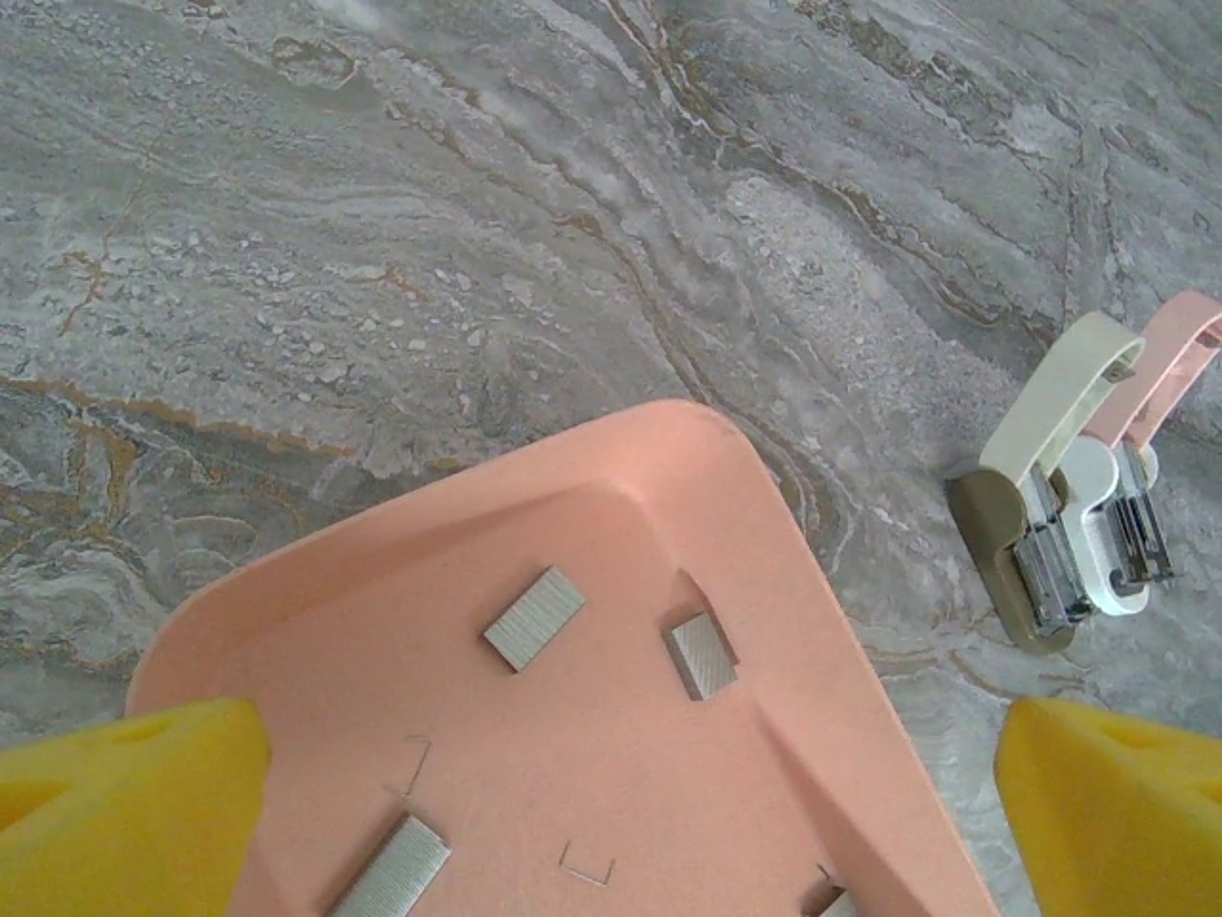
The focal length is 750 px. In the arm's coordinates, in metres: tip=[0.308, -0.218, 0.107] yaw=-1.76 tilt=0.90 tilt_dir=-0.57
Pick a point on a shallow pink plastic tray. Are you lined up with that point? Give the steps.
Shallow pink plastic tray: at (722, 801)
Going straight down, the gripper lands at: (464, 745)
Offset right in the picture ≈ 0.067 m
Offset up in the picture ≈ -0.014 m
Picture right, in the arm's axes = (cos(yaw), sin(yaw)) = (cos(-1.76), sin(-1.76)) = (-0.188, -0.982)
Picture up, in the arm's axes = (-sin(yaw), cos(yaw)) = (0.982, -0.188)
Move = offset right · picture right + offset up · picture up = 0.067 · (-0.188, -0.982) + (-0.014) · (0.982, -0.188) = (-0.026, -0.063) m
Goal = tip + move = (0.308, -0.218) + (-0.026, -0.063) = (0.282, -0.281) m
Length of the move = √((-0.026)² + (-0.063)²) = 0.068 m
Lined up (within 0.02 m)? 0.068 ≥ 0.02, so no
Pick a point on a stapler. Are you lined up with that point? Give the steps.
Stapler: at (1007, 505)
Going straight down, the gripper lands at: (464, 745)
Offset right in the picture ≈ 0.164 m
Offset up in the picture ≈ 0.072 m
Picture right, in the arm's axes = (cos(yaw), sin(yaw)) = (cos(-1.76), sin(-1.76)) = (-0.188, -0.982)
Picture up, in the arm's axes = (-sin(yaw), cos(yaw)) = (0.982, -0.188)
Move = offset right · picture right + offset up · picture up = 0.164 · (-0.188, -0.982) + 0.072 · (0.982, -0.188) = (0.040, -0.175) m
Goal = tip + move = (0.308, -0.218) + (0.040, -0.175) = (0.348, -0.393) m
Length of the move = √(0.040² + (-0.175)²) = 0.180 m
Lined up (within 0.02 m)? 0.180 ≥ 0.02, so no
